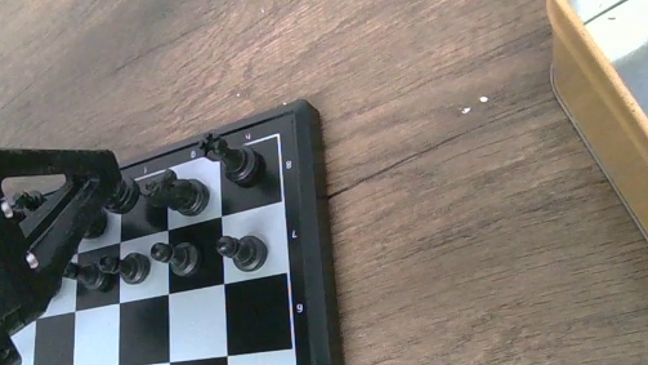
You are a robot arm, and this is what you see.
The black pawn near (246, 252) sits 21 cm from the camera.
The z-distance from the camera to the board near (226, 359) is 22 cm.
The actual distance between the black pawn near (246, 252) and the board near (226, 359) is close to 5 cm.
